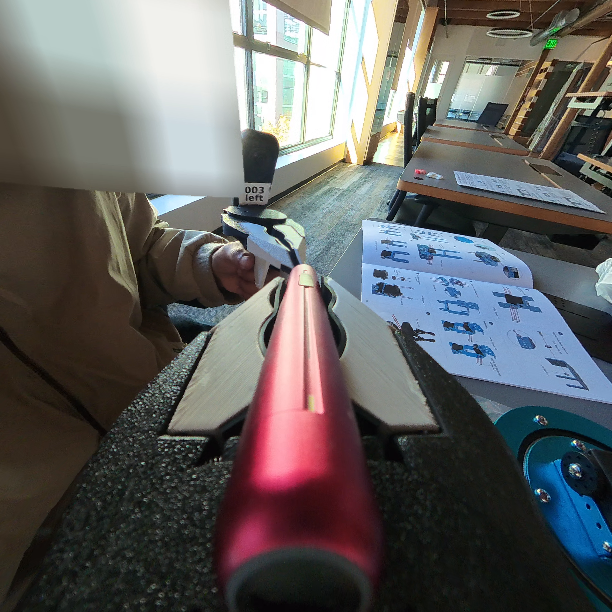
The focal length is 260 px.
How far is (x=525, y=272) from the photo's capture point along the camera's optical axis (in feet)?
1.44

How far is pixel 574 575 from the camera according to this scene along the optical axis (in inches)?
4.49

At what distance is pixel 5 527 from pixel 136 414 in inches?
11.10

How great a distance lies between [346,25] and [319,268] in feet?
12.89

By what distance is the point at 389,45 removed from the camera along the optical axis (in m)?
3.53

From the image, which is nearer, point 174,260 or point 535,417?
point 535,417

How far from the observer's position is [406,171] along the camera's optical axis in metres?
1.02

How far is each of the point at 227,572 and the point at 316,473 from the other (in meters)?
0.02

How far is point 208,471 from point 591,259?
133.29 inches

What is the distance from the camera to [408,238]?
0.52 meters

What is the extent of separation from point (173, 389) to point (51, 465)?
11.76 inches

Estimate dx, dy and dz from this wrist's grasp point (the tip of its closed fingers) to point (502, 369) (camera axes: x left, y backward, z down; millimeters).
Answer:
(-228, -145, 88)

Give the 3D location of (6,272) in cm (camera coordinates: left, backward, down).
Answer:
(26.1, -22.4, -2.9)

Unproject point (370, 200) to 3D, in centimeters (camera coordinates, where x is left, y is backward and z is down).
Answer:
(-76.4, -305.4, -124.9)

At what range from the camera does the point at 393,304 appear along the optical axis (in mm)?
371

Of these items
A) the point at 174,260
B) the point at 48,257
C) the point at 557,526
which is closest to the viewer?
the point at 557,526

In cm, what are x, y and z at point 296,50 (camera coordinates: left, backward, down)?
(9.6, -270.7, -269.7)

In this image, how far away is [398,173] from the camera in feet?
13.79

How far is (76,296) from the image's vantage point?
0.927 ft

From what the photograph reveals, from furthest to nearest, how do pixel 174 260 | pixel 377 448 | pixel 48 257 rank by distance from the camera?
pixel 174 260 → pixel 48 257 → pixel 377 448

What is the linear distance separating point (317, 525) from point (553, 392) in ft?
1.19

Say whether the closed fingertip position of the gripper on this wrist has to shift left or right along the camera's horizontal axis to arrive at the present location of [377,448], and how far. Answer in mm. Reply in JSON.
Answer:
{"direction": "right", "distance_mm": 17}

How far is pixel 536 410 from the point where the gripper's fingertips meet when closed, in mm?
182

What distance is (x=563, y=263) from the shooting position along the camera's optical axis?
51.6cm

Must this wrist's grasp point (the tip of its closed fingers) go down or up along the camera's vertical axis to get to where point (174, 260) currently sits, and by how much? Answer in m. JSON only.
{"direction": "up", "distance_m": 0.058}

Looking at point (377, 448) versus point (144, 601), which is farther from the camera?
point (377, 448)
